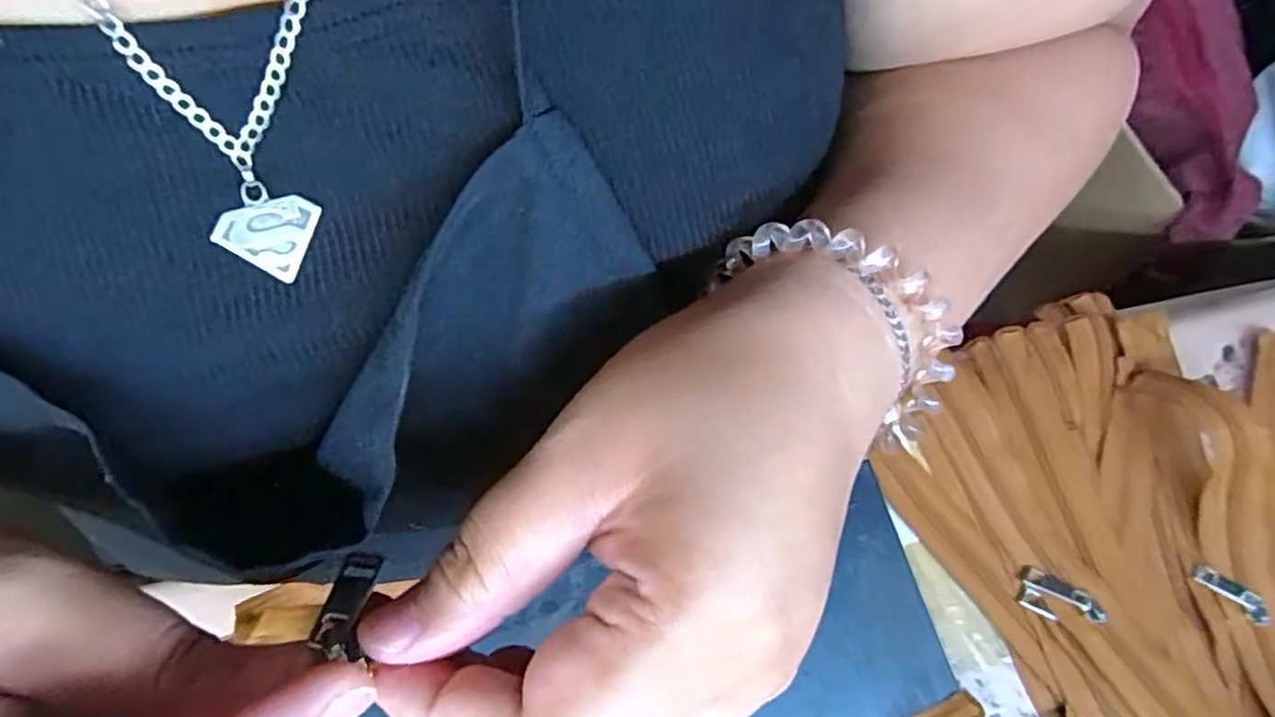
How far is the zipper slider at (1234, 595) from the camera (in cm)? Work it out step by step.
Endpoints: (1195, 567), (1271, 620)
True size: about 4.9 cm
Size in the image = sqrt((1271 - 1195)^2 + (620 - 567)^2) = 93 px
Focal length: about 700 px
Distance from the camera = focal length * true size / size in the image = 700 * 4.9 / 93 = 36.9 cm
